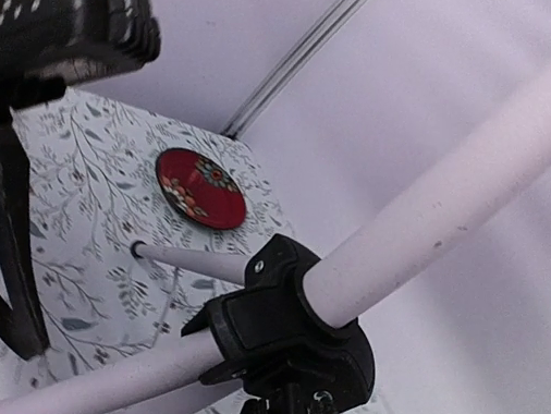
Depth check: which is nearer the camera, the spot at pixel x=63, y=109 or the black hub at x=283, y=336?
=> The black hub at x=283, y=336
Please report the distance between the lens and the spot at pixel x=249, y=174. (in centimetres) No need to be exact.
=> About 71 centimetres
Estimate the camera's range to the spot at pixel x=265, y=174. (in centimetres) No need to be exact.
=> About 74 centimetres
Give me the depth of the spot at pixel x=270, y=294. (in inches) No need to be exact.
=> About 4 inches
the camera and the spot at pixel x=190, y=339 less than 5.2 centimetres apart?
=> No
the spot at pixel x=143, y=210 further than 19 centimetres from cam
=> Yes
